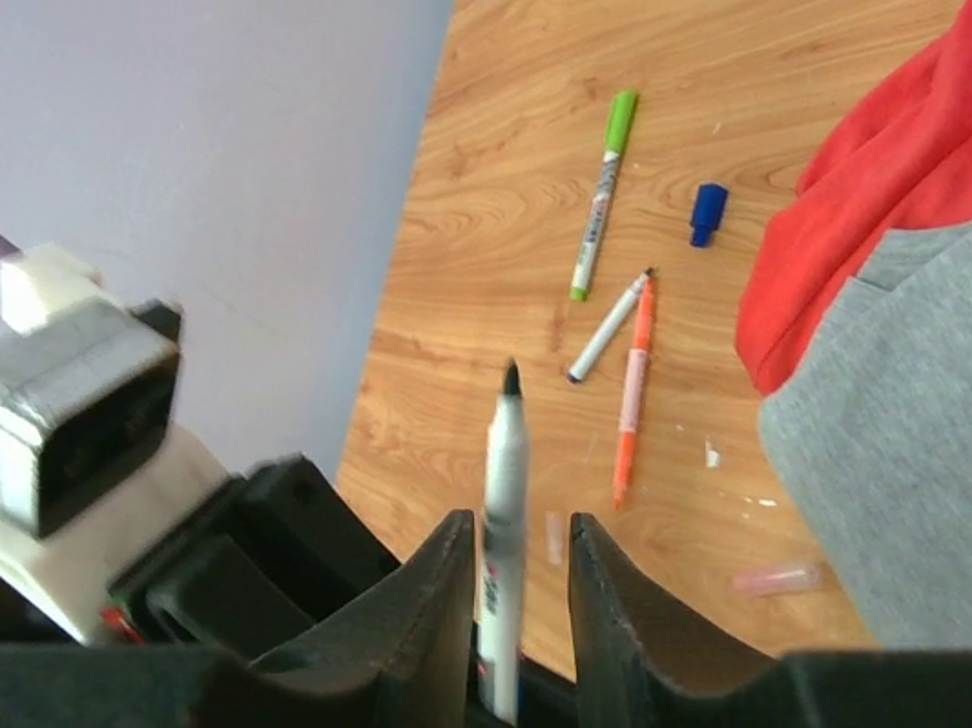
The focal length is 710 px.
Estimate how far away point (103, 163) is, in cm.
64.2
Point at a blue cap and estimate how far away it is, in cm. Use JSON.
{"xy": [712, 196], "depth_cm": 38.5}
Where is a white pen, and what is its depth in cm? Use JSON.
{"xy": [506, 475], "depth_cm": 13.9}
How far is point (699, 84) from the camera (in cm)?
42.3
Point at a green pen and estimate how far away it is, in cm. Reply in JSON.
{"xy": [624, 104], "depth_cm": 46.3}
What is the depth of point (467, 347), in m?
0.584
